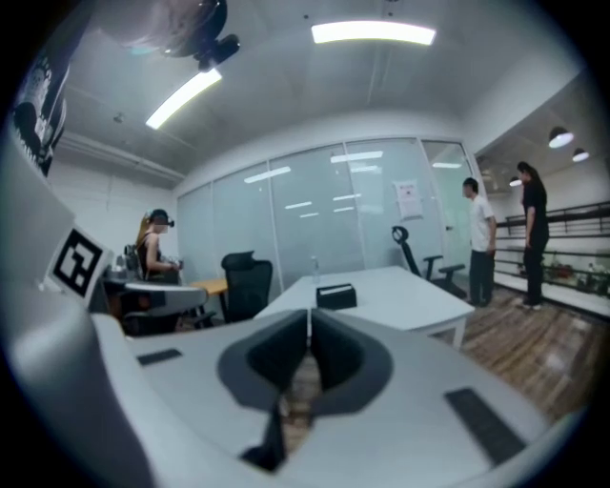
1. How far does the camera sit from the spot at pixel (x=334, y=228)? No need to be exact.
Approximately 171 centimetres.
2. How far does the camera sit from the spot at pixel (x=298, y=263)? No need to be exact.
Approximately 180 centimetres.
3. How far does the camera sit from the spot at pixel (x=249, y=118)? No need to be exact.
Approximately 202 centimetres.
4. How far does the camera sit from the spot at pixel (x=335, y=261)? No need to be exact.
Approximately 170 centimetres.
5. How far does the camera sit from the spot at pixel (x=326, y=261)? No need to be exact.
Approximately 172 centimetres.
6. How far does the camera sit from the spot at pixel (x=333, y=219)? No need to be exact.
Approximately 171 centimetres.
